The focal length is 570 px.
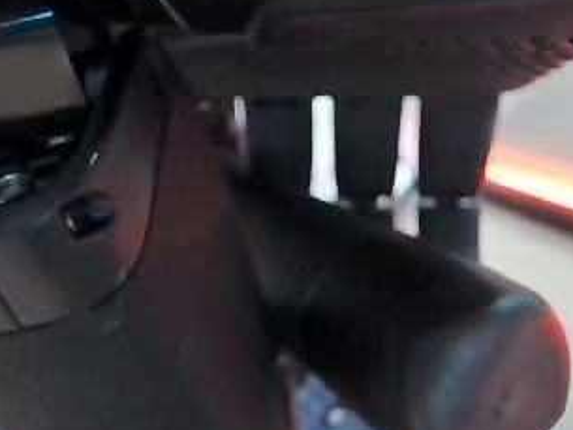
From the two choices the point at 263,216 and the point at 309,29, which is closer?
the point at 309,29

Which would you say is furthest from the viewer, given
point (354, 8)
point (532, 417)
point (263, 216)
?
point (263, 216)

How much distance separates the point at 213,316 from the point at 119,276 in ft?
0.053

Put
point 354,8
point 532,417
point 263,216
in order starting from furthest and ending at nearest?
point 263,216 > point 532,417 > point 354,8

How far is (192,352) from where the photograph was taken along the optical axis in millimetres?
71

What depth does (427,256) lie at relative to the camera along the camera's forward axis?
0.093 meters

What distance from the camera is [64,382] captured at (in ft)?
0.218

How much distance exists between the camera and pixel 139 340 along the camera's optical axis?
6.7 centimetres

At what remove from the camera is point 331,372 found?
0.292ft

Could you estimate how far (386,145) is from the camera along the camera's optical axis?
0.124 metres

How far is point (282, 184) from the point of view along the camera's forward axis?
4.94 inches

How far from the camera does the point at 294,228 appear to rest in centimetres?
10.8

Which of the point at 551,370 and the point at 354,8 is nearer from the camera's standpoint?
the point at 354,8

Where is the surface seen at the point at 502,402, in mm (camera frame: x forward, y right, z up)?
(80, 31, -27)

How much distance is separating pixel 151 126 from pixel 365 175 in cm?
6.7

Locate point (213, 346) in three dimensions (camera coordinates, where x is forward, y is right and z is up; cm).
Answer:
(7.5, -1.0, -1.8)

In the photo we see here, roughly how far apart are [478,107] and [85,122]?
8.2 cm

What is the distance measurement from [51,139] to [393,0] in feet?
0.131

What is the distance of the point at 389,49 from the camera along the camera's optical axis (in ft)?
0.241

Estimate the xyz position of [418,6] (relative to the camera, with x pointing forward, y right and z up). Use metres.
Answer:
(0.061, 0.014, 0.022)

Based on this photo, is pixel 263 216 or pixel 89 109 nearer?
pixel 89 109

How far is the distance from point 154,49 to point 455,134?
7.1 centimetres
